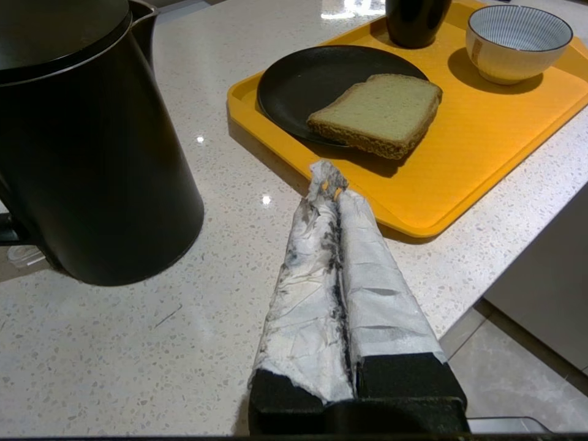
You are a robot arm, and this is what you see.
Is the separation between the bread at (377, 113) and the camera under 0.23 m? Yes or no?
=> no
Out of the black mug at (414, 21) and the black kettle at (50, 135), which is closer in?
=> Closer: the black kettle
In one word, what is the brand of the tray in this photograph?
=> Unknown
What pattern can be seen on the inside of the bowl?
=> The inside of the bowl has a pattern of fine, dark lines on a pale background.
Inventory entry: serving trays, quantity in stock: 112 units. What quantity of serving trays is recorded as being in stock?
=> 112 units
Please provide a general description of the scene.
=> A speckled pale countertop holds a black kettle on the left and a yellow-orange tray on the right. The tray carries a dark plate with a slice of bread, a dark cup and a bowl. The gripper's jaws, wrapped in worn white material, extend into the view from the bottom.
